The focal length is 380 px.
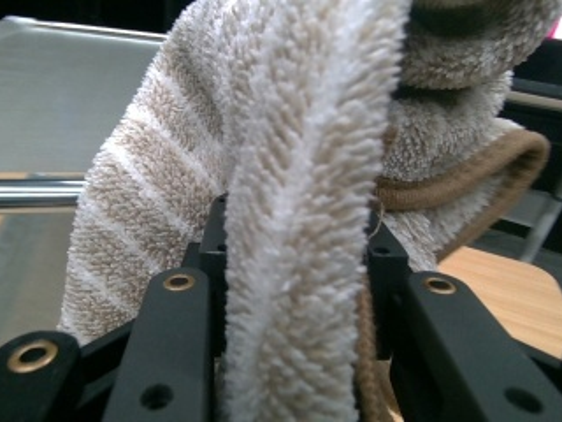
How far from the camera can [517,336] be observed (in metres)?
0.376

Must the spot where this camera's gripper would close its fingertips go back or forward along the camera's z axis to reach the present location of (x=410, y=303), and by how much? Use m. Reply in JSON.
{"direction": "back", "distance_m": 0.040}

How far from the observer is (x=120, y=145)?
11.0cm

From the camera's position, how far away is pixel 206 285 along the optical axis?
7.3 cm

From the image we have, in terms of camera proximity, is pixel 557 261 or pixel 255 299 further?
pixel 557 261

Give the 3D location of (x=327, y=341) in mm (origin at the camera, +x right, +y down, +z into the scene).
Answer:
(7, 19, 56)

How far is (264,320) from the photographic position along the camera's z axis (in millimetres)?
60

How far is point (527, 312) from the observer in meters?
0.412

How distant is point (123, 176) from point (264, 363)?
6.7 cm

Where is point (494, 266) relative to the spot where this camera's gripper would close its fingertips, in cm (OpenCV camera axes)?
(26.0, 5.9, 37.1)

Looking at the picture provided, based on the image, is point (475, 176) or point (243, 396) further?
point (475, 176)

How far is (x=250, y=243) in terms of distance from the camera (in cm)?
6.4

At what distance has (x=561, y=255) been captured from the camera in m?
1.860

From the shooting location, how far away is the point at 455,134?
10.8 centimetres

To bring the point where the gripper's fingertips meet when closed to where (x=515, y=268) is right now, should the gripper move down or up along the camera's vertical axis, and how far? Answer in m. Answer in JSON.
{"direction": "down", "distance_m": 0.062}

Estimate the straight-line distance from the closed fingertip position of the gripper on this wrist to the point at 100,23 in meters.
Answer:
1.522

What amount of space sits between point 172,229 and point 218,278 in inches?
1.14

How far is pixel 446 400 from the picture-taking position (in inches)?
2.18

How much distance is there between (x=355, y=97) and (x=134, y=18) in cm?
152.5

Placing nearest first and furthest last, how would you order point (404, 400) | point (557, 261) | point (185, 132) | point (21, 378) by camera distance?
point (21, 378) → point (404, 400) → point (185, 132) → point (557, 261)

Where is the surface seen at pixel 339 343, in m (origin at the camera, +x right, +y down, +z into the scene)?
(0.009, 0.019, 0.057)

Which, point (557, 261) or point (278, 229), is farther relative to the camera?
point (557, 261)

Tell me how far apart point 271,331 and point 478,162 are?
8.6 cm

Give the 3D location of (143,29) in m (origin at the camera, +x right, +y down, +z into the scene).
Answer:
(-0.498, -0.655, 1.337)

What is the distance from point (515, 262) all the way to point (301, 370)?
1.742 feet

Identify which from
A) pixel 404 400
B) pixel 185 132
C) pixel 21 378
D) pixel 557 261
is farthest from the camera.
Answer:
pixel 557 261

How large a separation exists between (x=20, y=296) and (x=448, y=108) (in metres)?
0.361
